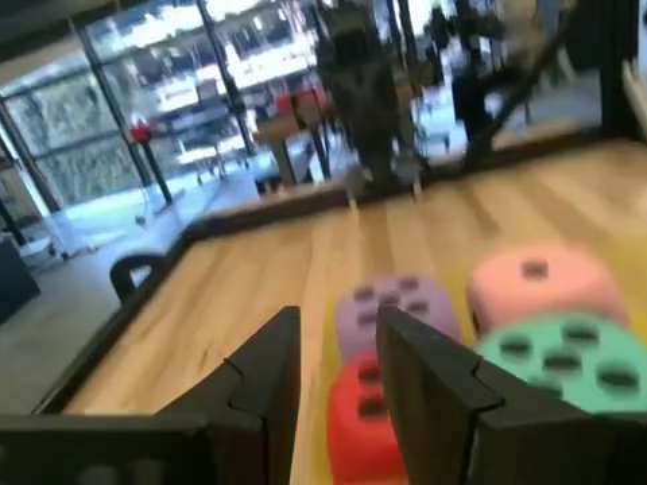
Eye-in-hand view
Say how far the surface at [19, 189] is from the red die located at [356, 412].
(A) 8.24 m (B) 5.72 m
-> (B) 5.72 m
How far is the red die located at [356, 412] from me, looking through this camera?
(A) 0.23 m (B) 0.12 m
-> (A) 0.23 m
Can you tell how far the surface at [59, 412] is from the camera?
(A) 0.74 m (B) 0.43 m (C) 2.17 m (D) 1.27 m
-> (B) 0.43 m
Quick sanity check: the surface at [228, 100] more than 10 m out from the camera?
(A) Yes (B) No
-> (B) No
quick q: the surface at [170, 38] under 1.9 m from the cam?
(A) No (B) Yes
-> (A) No
Please determine how far apart the surface at [228, 100] and the surface at [49, 326] are.
(A) 2.82 m (B) 1.51 m
-> (A) 2.82 m
